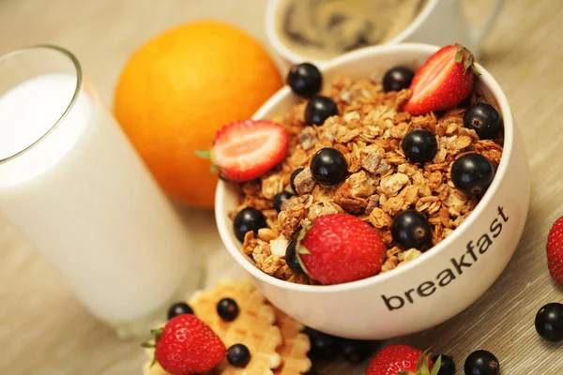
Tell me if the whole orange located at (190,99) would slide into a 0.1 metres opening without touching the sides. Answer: Yes
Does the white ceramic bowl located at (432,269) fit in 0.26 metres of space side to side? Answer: Yes
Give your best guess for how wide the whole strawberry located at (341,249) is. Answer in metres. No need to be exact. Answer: ~0.03 metres
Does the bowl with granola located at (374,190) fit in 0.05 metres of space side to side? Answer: No
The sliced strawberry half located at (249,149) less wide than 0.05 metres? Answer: Yes
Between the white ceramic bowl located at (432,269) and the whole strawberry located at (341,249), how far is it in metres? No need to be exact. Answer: ~0.03 metres
